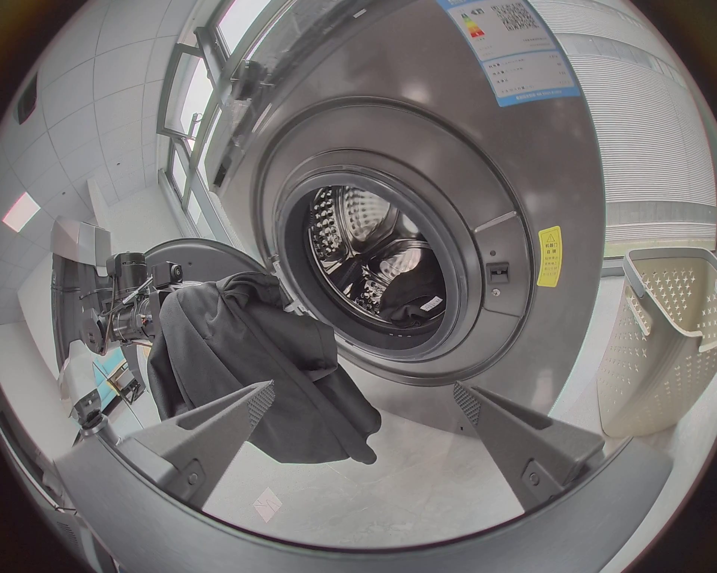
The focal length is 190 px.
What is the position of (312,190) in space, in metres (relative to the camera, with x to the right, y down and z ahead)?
(-0.058, -0.118, 0.220)

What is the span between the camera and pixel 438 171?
0.467 feet

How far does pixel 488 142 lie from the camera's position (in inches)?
4.09

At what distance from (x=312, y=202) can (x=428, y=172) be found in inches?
8.96

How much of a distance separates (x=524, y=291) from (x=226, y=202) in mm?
530

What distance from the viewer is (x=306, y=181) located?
0.217 meters

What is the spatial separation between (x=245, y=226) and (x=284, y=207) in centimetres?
17.1

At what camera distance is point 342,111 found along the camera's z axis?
0.477ft

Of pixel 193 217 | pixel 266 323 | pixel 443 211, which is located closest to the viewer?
pixel 443 211

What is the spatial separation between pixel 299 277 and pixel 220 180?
0.272m

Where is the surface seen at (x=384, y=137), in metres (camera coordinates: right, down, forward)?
(0.023, -0.133, 0.147)

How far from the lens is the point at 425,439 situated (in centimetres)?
41.2

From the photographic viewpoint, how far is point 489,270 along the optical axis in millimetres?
163

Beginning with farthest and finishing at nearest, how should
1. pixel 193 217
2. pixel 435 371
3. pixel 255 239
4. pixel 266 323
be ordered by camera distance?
pixel 193 217
pixel 255 239
pixel 435 371
pixel 266 323

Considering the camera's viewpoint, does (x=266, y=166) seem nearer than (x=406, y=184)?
No

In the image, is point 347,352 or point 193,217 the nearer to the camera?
point 347,352

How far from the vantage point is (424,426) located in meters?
0.448

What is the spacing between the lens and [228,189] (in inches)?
12.60

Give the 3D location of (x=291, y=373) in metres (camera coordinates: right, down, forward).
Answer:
(-0.078, 0.100, 0.203)

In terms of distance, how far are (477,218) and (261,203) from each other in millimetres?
321

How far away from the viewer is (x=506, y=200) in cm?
12.1

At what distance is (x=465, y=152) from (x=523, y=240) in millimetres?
85
